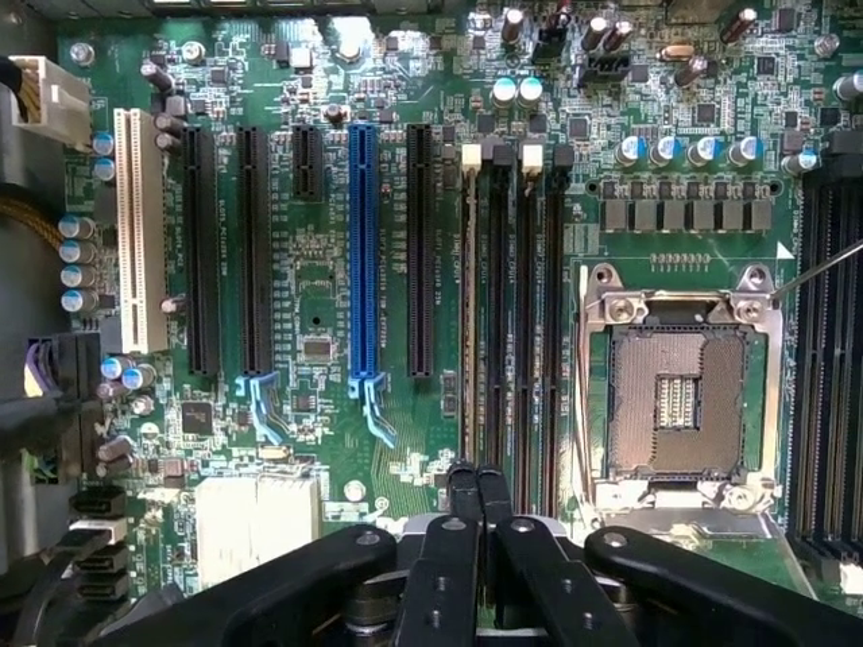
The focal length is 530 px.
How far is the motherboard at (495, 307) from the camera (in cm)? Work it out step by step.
Actual size ≈ 27.2 cm
Endpoints: (66, 307), (800, 307)
Size in the image = 800 - 66 = 734 px
Distance = focal length * actual size / size in the image = 530 * 27.2 / 734 = 19.6 cm
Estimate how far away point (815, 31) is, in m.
0.189
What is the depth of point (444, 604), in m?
0.079
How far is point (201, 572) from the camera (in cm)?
20.0
